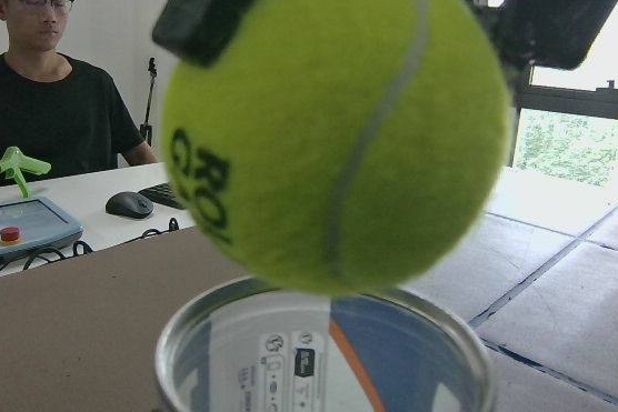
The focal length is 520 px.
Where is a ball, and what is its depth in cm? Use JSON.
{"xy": [336, 118], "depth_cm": 8.2}
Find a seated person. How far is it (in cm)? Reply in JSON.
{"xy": [30, 102], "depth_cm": 138.7}
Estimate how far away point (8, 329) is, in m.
0.483
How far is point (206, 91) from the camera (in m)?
0.089
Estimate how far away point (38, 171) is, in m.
1.204
